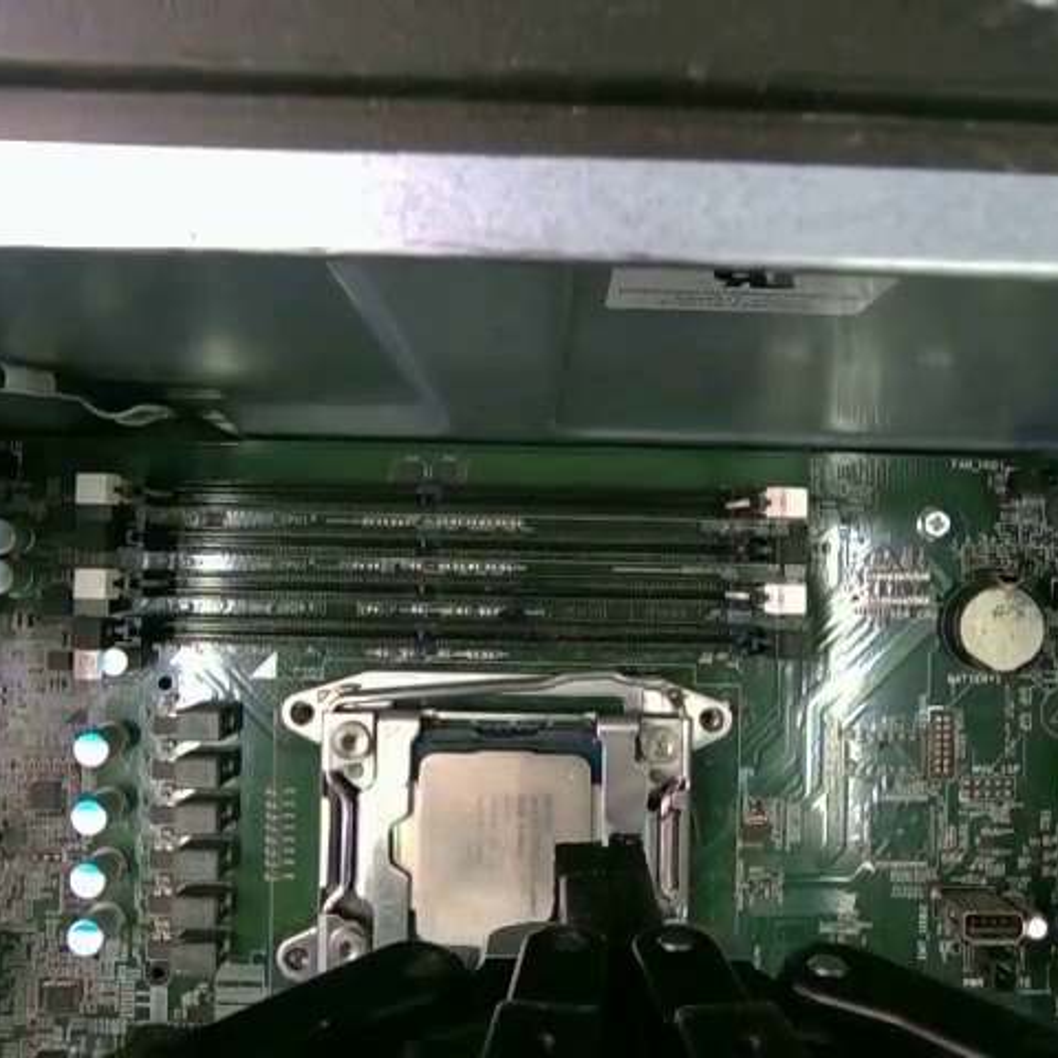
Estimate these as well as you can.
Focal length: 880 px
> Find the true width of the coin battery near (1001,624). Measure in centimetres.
2.3 centimetres
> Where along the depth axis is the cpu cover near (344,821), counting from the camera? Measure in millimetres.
195 millimetres
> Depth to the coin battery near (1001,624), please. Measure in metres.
0.199 metres
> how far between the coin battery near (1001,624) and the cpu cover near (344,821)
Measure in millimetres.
155 millimetres
